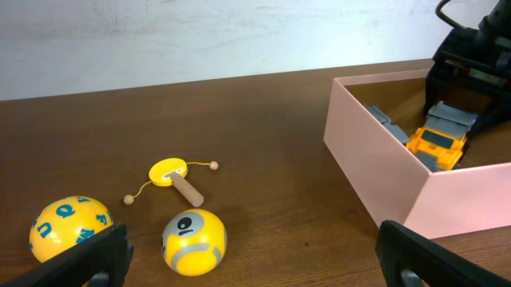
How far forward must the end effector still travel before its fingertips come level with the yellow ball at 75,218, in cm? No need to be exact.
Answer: 10 centimetres ahead.
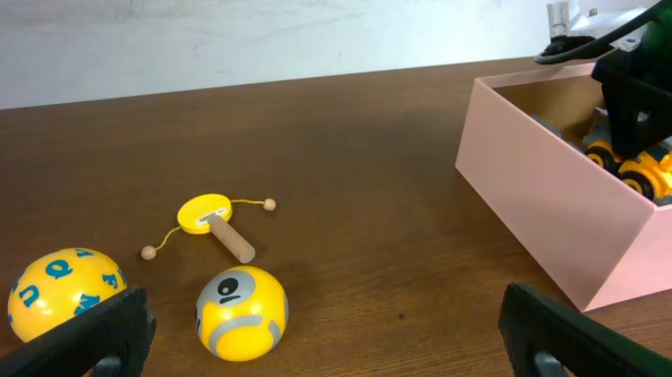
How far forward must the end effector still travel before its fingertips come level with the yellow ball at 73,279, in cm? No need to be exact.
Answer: 10 centimetres ahead.
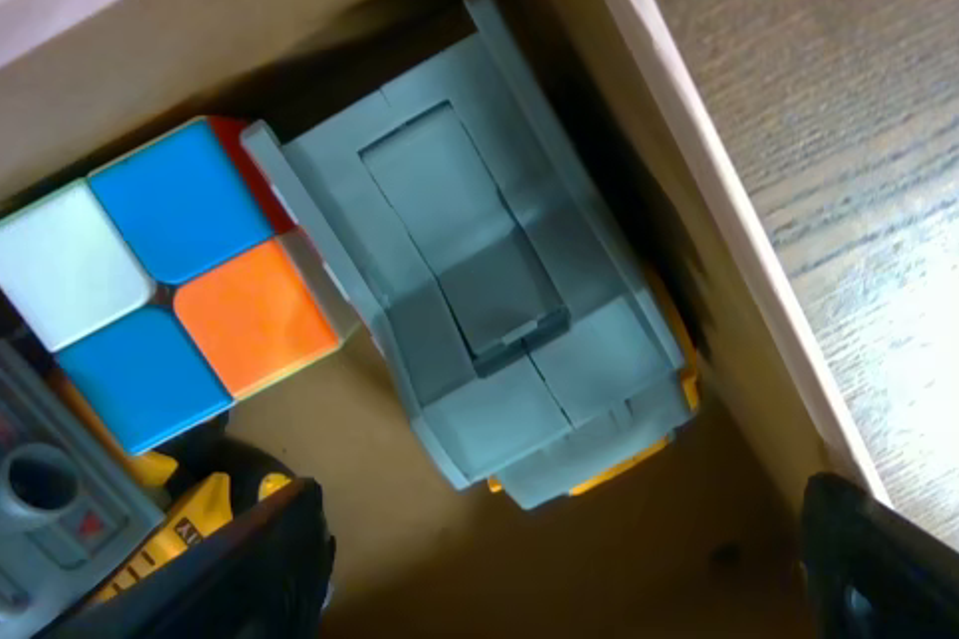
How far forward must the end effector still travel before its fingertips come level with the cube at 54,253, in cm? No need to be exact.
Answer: 3 centimetres ahead.
